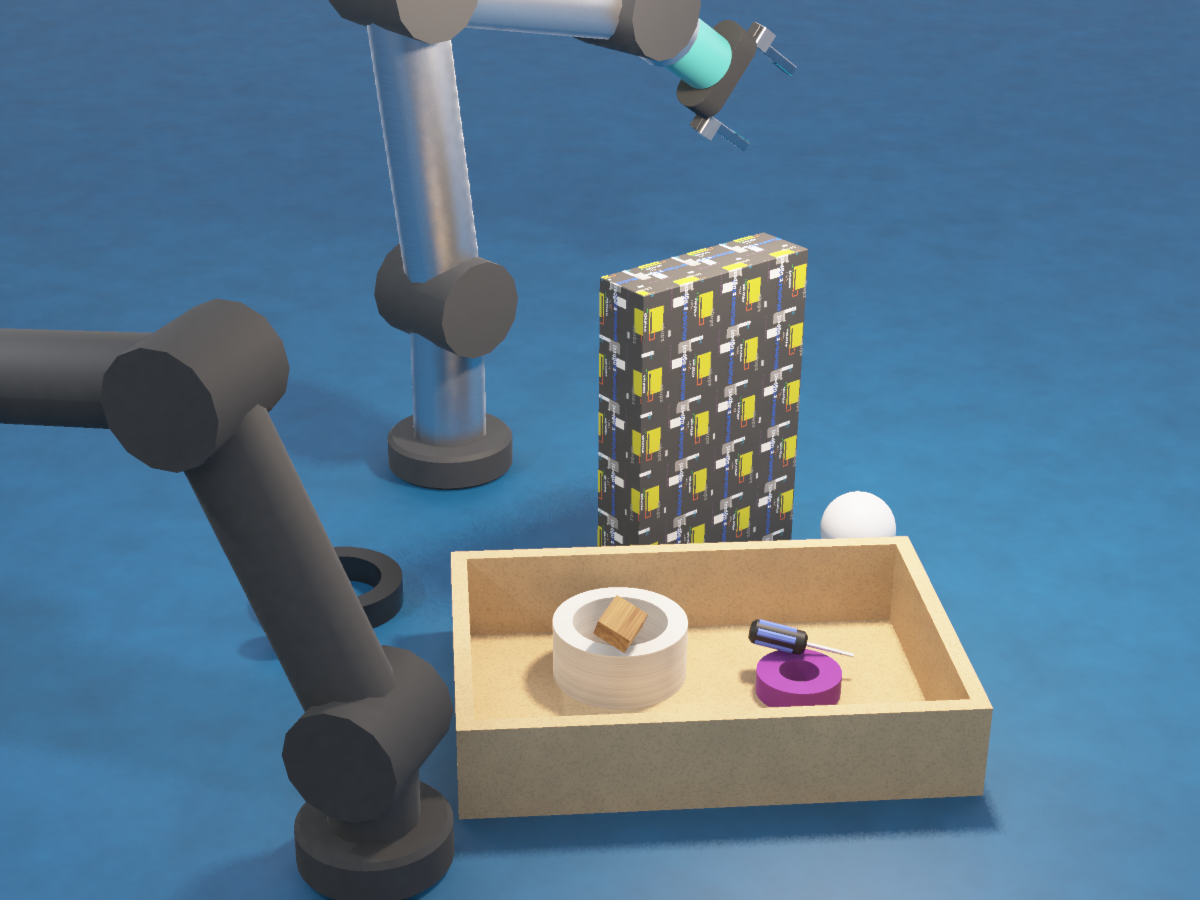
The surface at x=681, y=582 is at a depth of 5.1 feet.
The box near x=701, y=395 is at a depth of 5.2 feet.
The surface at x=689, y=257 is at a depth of 5.2 feet.
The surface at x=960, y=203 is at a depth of 8.6 feet.
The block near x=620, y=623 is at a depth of 4.7 feet.
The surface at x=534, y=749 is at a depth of 4.3 feet.
